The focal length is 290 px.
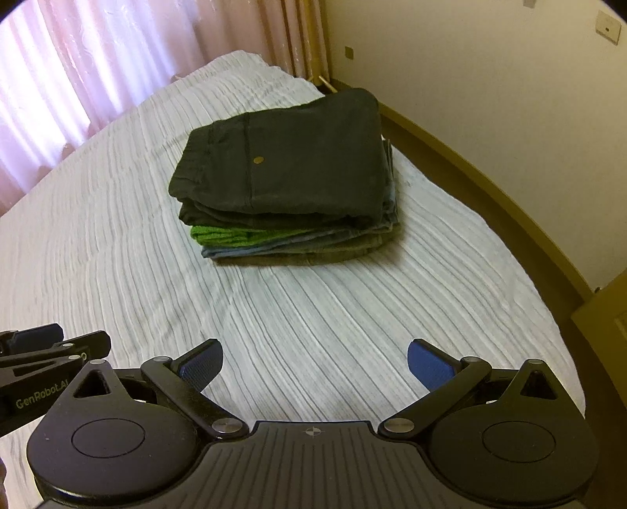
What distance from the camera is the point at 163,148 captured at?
66.4 centimetres

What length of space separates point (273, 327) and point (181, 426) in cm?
35.1

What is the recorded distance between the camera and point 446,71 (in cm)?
108.4

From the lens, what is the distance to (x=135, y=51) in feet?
3.315

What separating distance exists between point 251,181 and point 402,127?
1640 millimetres

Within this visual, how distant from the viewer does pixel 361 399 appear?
335 millimetres

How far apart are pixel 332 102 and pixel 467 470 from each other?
50.1 centimetres

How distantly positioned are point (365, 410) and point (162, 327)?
0.339 meters

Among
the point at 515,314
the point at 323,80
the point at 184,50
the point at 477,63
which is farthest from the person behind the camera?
the point at 323,80

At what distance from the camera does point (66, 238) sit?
0.567 meters

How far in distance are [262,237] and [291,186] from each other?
83mm

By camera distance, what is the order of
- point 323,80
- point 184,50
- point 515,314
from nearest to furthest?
point 515,314
point 184,50
point 323,80

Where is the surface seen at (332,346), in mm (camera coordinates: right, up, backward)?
(22, -97, -375)

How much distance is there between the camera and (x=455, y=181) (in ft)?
4.498

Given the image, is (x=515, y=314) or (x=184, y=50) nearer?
(x=515, y=314)

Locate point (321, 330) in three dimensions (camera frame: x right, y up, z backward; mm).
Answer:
(8, -78, -387)

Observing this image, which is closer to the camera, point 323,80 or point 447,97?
point 447,97

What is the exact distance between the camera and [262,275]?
450 mm

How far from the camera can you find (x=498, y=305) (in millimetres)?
370

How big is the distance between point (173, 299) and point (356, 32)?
77.68 inches

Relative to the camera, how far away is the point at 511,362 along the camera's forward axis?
0.324 meters

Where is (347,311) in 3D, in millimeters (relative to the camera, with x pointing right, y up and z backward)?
(44, -53, -396)

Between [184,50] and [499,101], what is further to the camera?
[184,50]
